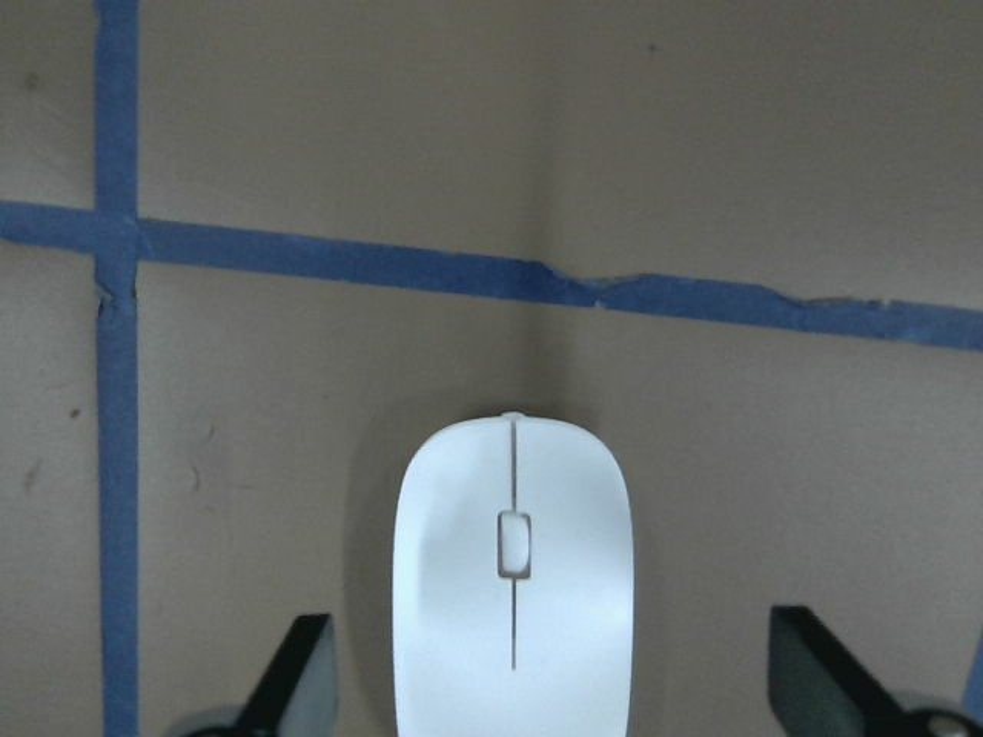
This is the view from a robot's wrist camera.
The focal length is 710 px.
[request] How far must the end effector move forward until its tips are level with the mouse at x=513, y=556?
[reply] ~0.7 centimeters
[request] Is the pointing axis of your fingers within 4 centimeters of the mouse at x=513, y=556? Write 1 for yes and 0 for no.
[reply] 1
